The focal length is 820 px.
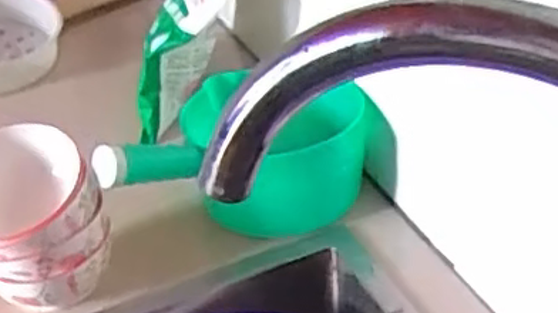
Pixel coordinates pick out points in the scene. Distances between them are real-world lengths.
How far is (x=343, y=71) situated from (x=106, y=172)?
1.397 ft

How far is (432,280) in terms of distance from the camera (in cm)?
70.4

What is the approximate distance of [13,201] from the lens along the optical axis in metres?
0.70

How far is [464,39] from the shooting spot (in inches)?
10.54

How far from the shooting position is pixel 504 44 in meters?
0.26

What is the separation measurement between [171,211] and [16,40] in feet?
1.44

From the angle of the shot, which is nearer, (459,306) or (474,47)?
(474,47)

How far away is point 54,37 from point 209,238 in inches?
18.21

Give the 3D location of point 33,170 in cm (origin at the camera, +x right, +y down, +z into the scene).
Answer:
(-21.3, 1.2, 72.6)

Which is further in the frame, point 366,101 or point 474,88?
point 366,101

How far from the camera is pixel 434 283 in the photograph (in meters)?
0.70

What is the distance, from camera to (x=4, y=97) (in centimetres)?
107.2

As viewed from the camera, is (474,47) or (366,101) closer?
(474,47)

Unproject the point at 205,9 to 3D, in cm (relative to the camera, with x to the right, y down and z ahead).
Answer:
(-8.4, -17.1, 96.6)

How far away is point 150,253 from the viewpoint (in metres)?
0.84

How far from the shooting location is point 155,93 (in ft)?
3.08

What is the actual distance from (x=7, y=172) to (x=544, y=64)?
55.8 centimetres

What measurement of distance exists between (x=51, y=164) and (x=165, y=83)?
0.24 meters

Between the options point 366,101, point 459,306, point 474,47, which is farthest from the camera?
point 366,101

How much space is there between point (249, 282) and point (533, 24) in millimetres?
531

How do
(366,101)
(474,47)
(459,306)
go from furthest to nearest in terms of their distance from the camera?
(366,101), (459,306), (474,47)

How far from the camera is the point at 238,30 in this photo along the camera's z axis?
3.661 feet

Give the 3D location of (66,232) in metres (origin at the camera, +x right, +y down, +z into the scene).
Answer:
(-0.174, 0.063, 0.679)
